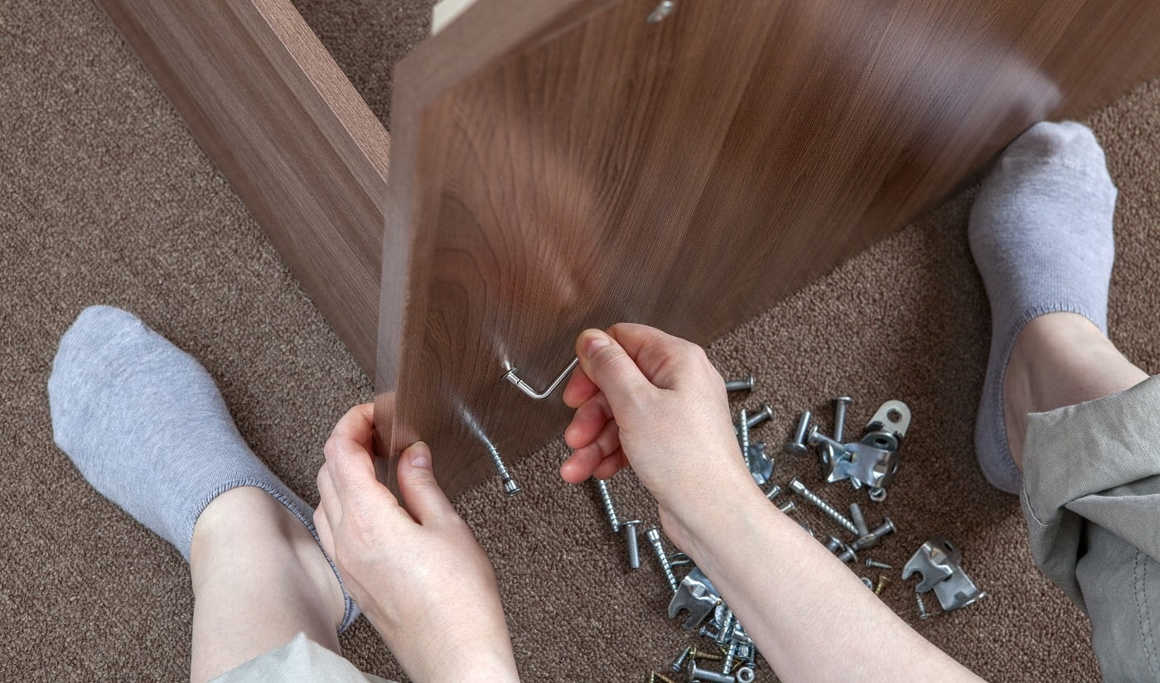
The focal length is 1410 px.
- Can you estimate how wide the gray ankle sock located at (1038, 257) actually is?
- 9.1 cm
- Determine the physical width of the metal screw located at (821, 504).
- 0.6 cm
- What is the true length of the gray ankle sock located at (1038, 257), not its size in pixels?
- 24.0 cm
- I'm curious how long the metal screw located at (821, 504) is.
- 5.4 cm
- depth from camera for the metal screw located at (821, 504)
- 91.1 cm
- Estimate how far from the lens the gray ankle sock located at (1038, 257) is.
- 91.1 cm
